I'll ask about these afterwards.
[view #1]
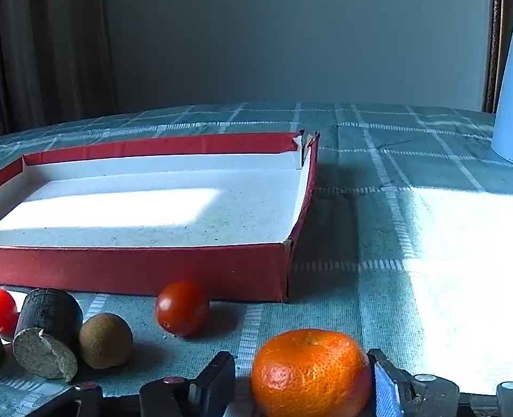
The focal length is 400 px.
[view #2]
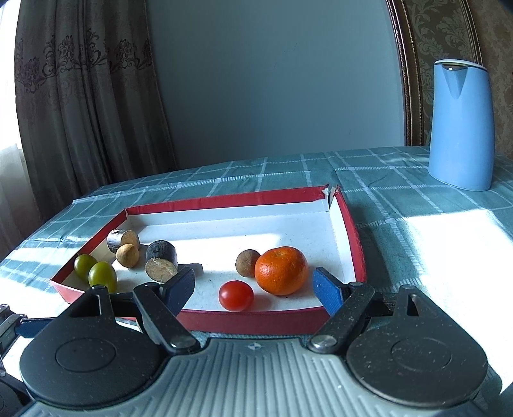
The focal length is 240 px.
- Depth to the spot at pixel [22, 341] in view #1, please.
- roughly 15.2 centimeters
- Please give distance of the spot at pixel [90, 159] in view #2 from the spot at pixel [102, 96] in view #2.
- roughly 30.3 centimeters
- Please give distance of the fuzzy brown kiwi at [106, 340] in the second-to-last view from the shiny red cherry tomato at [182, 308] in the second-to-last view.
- roughly 3.9 centimeters
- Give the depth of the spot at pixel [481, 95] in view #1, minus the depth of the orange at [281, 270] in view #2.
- 69.7 centimeters
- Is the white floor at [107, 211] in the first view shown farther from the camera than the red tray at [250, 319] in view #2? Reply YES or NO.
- YES
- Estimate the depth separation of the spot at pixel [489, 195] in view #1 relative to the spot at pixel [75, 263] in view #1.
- roughly 9.9 centimeters
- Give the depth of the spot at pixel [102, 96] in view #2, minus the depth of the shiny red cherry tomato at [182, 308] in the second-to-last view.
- 64.1 centimeters
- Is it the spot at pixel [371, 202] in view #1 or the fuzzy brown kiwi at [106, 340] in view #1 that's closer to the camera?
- the fuzzy brown kiwi at [106, 340] in view #1
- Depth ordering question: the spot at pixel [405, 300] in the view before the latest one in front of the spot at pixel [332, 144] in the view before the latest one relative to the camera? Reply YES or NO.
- YES
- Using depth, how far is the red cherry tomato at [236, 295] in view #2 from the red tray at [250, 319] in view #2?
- roughly 3.4 centimeters
